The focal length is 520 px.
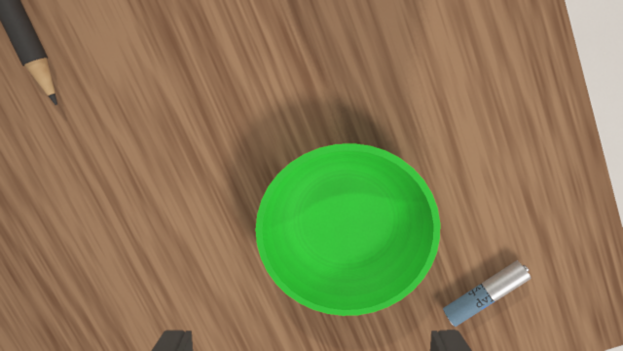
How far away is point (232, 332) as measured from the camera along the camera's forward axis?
27.2cm

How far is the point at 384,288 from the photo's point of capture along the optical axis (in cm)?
24.7

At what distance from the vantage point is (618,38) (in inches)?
8.94

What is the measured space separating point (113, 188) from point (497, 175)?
7.26 inches

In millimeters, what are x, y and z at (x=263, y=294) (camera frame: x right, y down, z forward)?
(-25, 61, 266)

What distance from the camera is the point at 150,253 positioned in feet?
0.857

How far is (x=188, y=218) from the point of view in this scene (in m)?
0.256

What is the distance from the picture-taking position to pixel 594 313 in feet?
0.863

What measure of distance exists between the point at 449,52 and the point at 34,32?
18.3cm

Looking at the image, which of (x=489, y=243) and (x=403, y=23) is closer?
(x=403, y=23)

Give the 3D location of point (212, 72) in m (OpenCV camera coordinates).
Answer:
(-0.045, -0.047, 0.236)

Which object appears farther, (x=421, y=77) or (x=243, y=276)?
(x=243, y=276)

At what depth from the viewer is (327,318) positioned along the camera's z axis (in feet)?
0.880

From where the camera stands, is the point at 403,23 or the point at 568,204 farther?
the point at 568,204

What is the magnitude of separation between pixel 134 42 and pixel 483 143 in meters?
0.165

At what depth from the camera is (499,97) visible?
0.235m

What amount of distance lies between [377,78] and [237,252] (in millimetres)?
109
